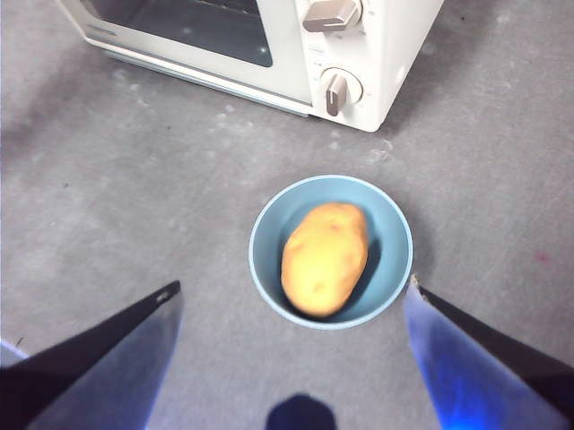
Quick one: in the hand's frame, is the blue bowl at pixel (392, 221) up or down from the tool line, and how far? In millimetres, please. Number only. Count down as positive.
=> 47
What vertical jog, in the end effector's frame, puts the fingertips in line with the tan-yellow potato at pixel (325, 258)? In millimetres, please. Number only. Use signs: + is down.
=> 65
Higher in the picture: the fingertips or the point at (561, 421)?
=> The fingertips.
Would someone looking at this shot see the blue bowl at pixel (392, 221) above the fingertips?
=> Yep.
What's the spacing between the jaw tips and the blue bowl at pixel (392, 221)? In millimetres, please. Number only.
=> 198
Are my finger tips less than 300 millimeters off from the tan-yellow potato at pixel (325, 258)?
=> Yep.
